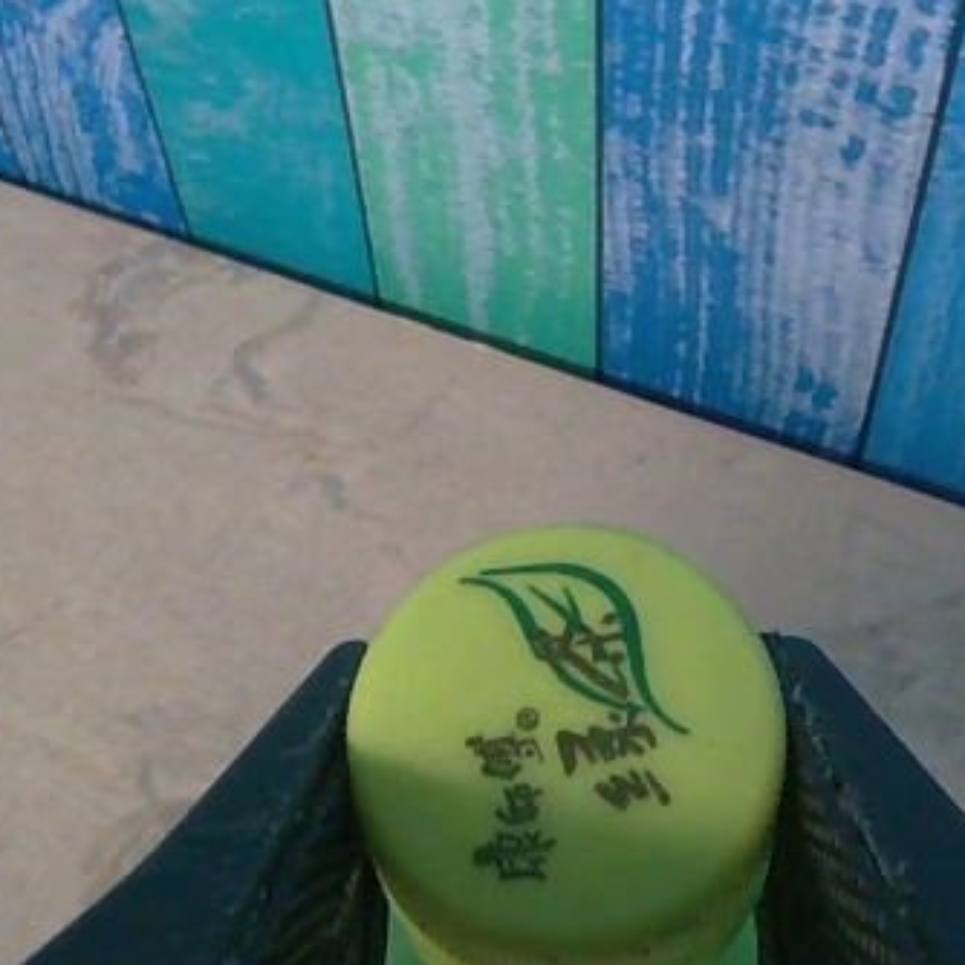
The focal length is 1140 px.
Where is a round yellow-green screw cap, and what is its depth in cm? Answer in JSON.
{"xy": [567, 746], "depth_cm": 7.4}
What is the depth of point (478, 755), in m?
0.07
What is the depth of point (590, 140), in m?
0.34
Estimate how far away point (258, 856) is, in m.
0.06
